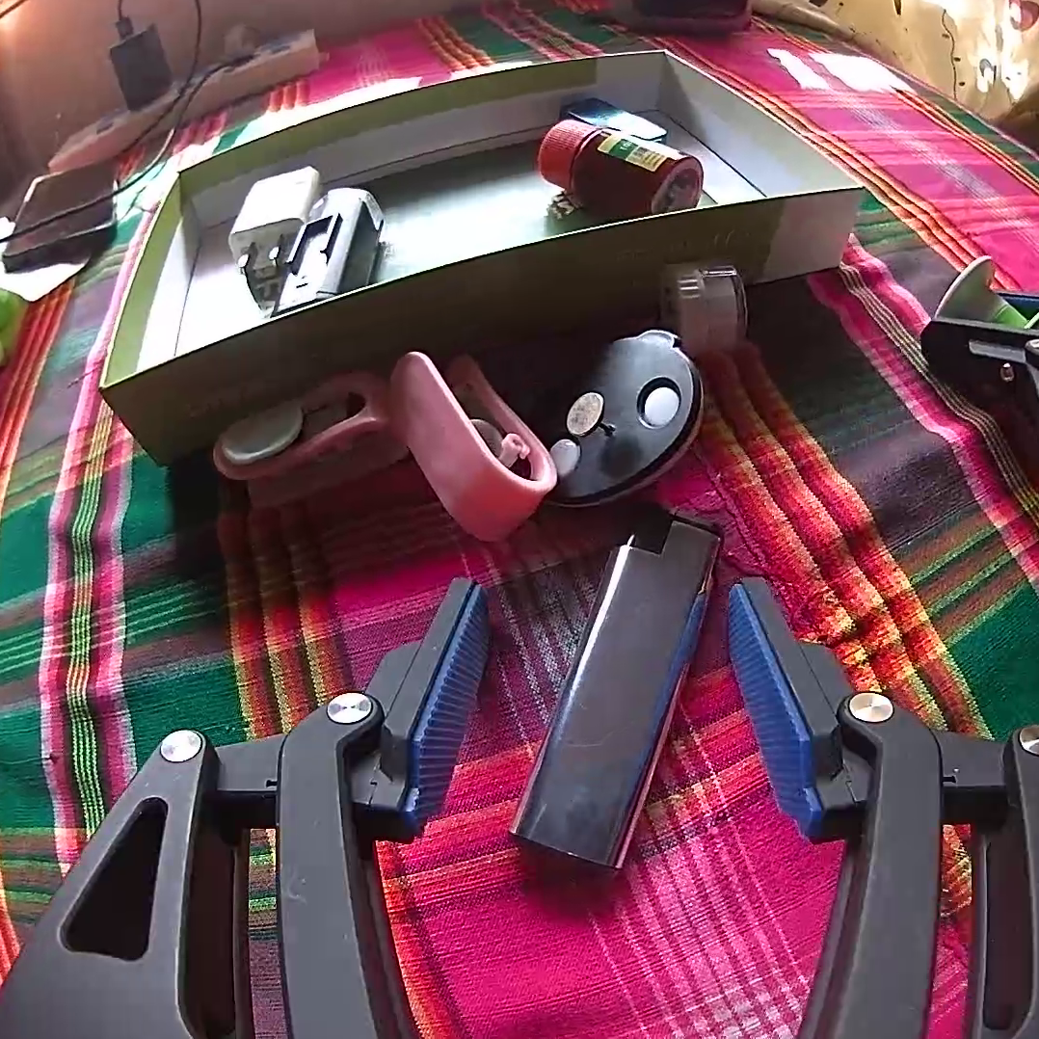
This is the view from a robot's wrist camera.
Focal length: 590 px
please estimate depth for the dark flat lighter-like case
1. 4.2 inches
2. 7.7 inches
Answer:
1. 4.2 inches
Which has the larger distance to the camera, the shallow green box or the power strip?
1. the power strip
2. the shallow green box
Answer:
1. the power strip
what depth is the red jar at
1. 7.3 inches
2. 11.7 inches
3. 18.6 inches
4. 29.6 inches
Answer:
1. 7.3 inches
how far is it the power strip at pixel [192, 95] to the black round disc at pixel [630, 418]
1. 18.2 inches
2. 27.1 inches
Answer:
1. 18.2 inches
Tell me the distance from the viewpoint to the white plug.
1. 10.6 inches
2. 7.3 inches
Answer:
2. 7.3 inches
